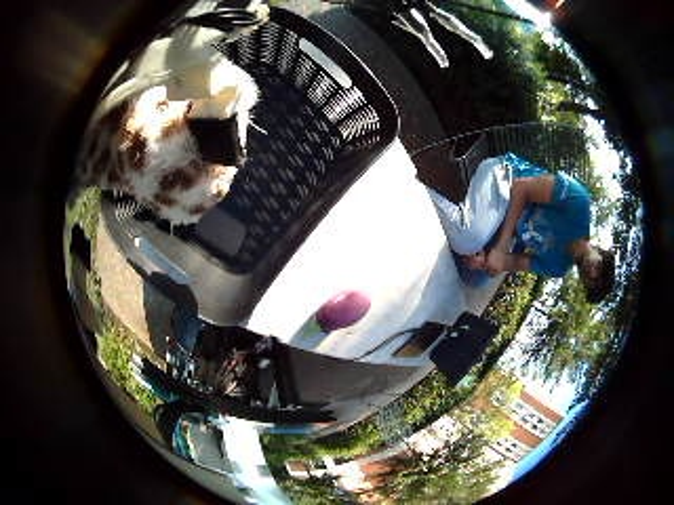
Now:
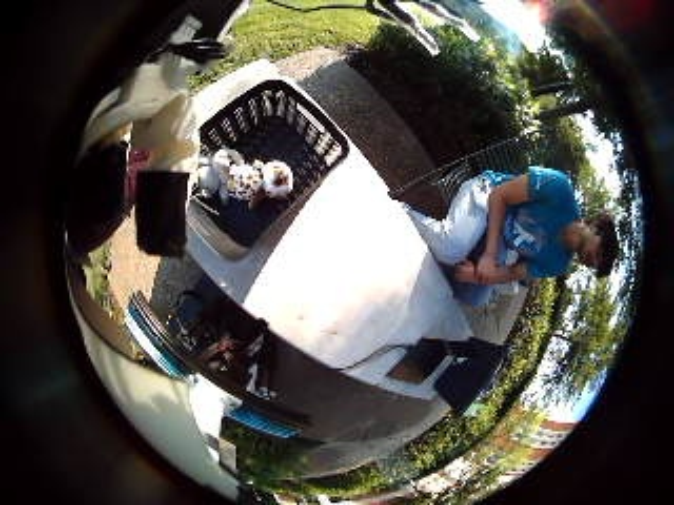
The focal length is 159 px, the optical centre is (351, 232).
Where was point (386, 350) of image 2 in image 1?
[395, 337]
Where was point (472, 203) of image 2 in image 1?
[495, 192]
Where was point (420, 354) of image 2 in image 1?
[422, 335]
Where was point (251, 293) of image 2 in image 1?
[255, 315]
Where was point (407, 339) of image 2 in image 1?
[414, 324]
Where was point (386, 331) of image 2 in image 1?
[398, 322]
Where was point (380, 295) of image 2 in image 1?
[396, 292]
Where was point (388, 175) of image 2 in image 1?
hidden
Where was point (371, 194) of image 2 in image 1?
[400, 179]
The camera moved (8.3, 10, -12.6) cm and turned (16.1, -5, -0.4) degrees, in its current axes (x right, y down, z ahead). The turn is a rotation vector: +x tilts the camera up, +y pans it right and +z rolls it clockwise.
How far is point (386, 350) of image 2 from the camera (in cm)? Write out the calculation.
Match in image 1: (395, 337)
Lens distortion: too large to triangulate
Depth: about 53.6 cm
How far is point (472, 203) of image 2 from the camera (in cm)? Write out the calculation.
Match in image 1: (495, 192)
Lens distortion: too large to triangulate
Depth: about 57.9 cm
